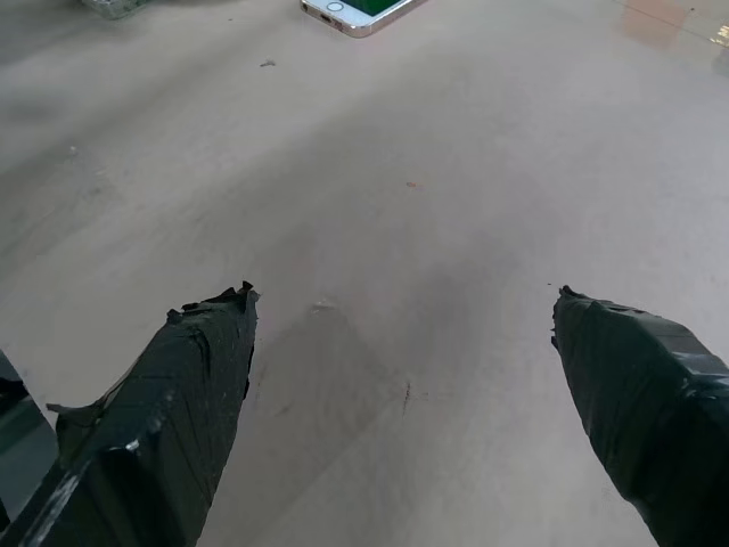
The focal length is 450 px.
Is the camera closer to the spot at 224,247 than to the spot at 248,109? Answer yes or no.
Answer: yes
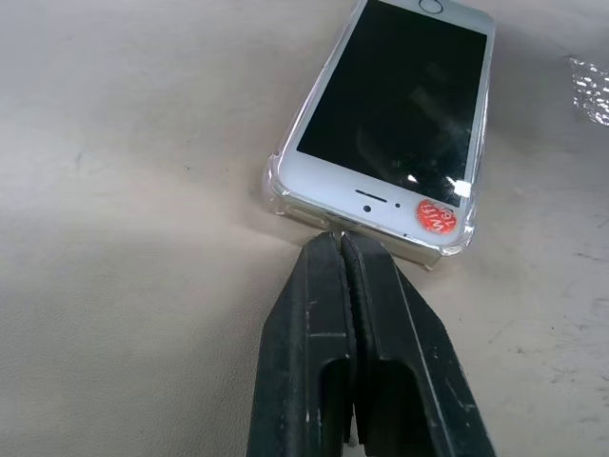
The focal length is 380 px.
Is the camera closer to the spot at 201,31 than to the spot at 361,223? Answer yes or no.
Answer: no
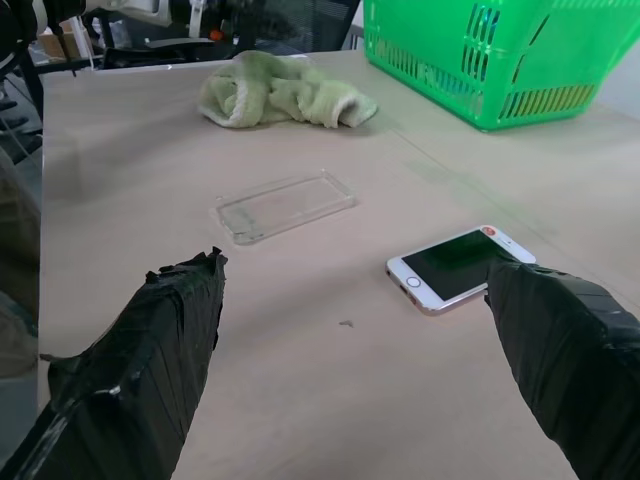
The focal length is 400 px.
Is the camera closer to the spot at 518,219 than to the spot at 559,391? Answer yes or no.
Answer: no
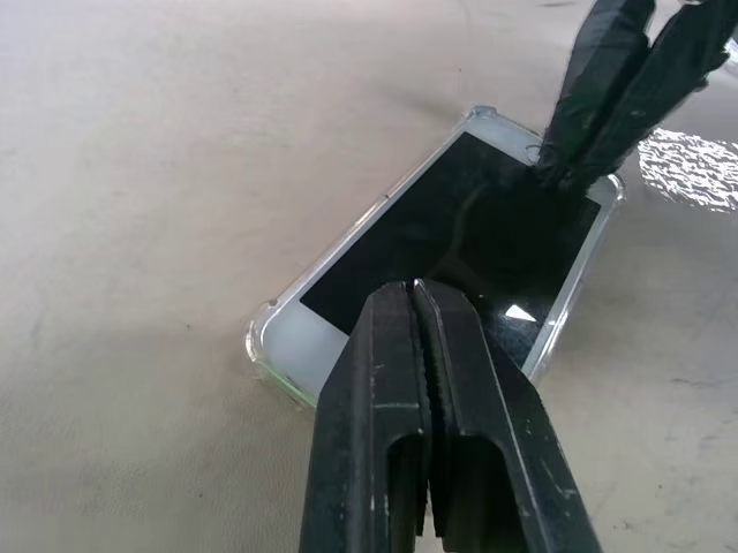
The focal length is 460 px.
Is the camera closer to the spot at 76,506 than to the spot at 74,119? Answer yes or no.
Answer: yes
